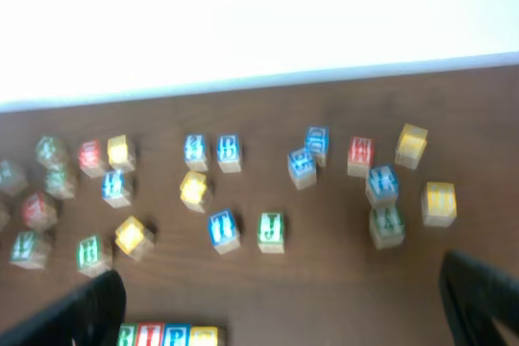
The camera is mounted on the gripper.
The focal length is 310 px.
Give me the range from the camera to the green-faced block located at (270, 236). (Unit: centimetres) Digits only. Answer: 37
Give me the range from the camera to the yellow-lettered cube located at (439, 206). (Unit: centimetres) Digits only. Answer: 36
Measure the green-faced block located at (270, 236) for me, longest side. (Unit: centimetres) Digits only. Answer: 5
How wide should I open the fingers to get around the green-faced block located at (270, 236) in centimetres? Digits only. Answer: 3
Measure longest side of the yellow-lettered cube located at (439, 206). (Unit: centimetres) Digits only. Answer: 5
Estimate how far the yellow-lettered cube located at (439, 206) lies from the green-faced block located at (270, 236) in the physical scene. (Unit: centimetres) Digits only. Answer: 20
